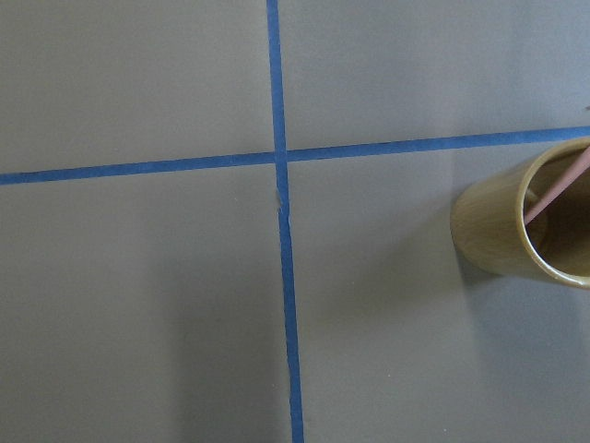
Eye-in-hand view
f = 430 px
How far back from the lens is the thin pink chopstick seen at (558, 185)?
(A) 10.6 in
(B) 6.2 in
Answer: A
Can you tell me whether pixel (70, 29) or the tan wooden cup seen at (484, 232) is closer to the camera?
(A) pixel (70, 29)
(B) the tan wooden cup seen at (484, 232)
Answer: B
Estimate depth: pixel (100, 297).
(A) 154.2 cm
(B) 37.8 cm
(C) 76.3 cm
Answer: B
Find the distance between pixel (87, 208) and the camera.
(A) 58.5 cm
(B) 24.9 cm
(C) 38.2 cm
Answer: C
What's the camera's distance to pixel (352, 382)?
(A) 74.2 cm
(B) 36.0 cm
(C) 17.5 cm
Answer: B
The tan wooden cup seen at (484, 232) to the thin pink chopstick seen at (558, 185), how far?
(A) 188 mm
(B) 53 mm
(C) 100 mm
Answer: B
